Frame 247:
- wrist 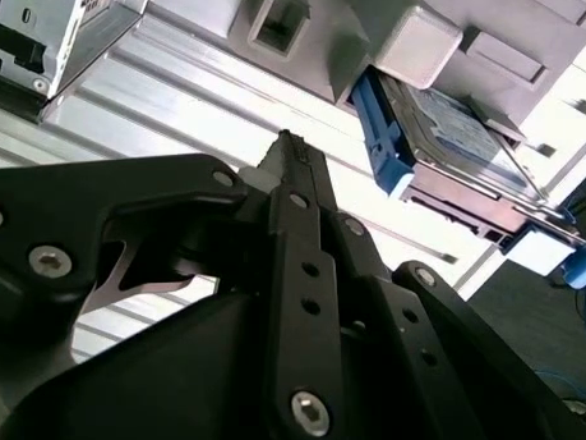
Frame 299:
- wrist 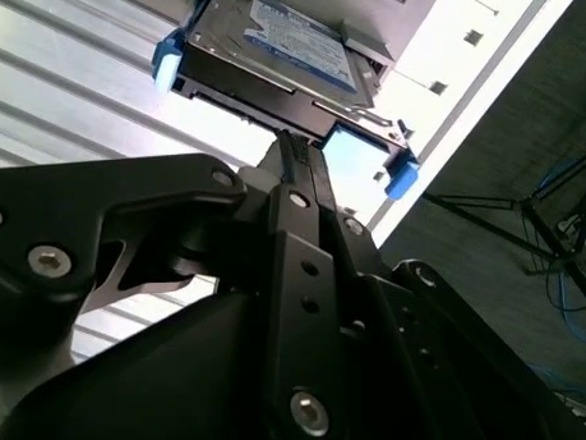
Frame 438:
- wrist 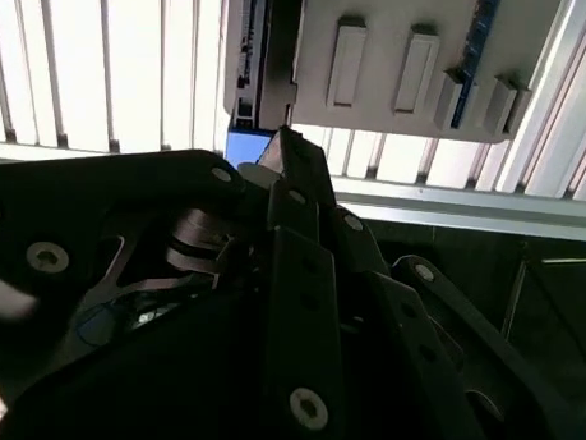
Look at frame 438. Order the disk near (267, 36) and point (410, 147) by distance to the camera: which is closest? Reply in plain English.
The disk near (267, 36) sits closer.
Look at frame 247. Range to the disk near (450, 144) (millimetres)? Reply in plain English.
Depth: 262 mm.
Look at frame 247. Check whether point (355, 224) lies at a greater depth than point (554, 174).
no
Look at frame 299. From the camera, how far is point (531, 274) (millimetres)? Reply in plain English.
The camera is 1460 mm from point (531, 274).
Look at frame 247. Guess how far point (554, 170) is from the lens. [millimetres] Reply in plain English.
It's about 402 mm away.
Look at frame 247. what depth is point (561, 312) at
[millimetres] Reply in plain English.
About 1557 mm from the camera.
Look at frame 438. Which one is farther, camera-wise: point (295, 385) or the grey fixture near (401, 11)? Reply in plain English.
The grey fixture near (401, 11) sits farther back.
